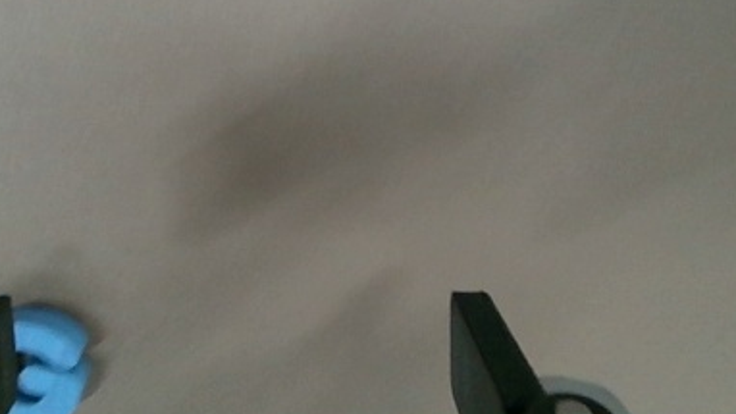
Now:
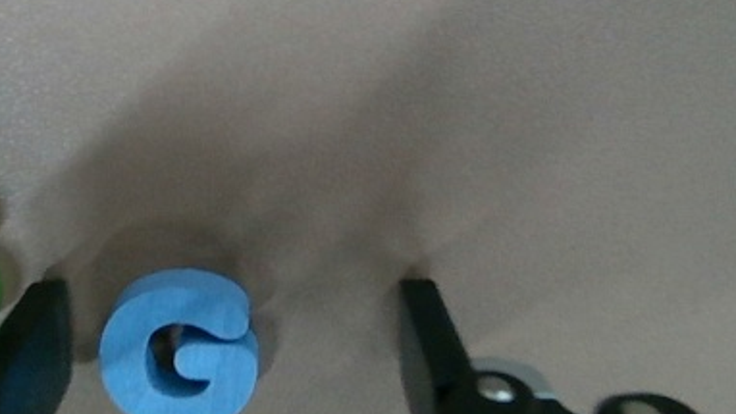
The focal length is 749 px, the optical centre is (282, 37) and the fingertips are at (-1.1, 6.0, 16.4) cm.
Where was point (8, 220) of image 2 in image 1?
out of view
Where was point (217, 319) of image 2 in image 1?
[56, 351]
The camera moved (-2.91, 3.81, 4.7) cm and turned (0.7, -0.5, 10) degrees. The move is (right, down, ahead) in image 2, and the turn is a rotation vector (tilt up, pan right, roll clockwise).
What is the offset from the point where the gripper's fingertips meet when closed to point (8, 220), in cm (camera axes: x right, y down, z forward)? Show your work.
In image 1: out of view, so can't triangulate
Depth ≈ 15.0 cm
Right of the camera = (x − centre x) × depth / focal length = (8 − 282) × 15.0 / 749 = -5.5 cm
Down from the camera = (y − centre y) × depth / focal length = (220 − 37) × 15.0 / 749 = 3.7 cm
Offset = (right, down, depth) − fingertips = (-5.5, 3.7, 15.0) − (-1.1, 6.0, 16.4) = (-4.4, -2.3, -1.4) cm
Between the fingers? no
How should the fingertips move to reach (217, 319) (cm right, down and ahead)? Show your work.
In image 1: (56, 351)
Lens distortion: small
With the camera's turn undone = (56, 351) rotated by (-0.7, 0.5, -10) degrees = (121, 395)
Disparity in x = 121 − 217 = -96 px
Pixels from centre = 121 − 282 = -161 px
Depth = (focal length × move right − pixels from centre × move ahead) / disparity = (749 × (-2.91) − (-161) × 4.7) / (-96) = (-2179.59 − (-756.7)) / (-96) = -1422.89 / (-96) = 14.8 cm
Right of the camera = (x − centre x) × depth / focal length = (217 − 282) × 14.8 / 749 = -1.3 cm
Down from the camera = (y − centre y) × depth / focal length = (319 − 37) × 14.8 / 749 = 5.6 cm
Offset = (right, down, depth) − fingertips = (-1.3, 5.6, 14.8) − (-1.1, 6.0, 16.4) = (-0.2, -0.4, -1.6) cm
Between the fingers? yes
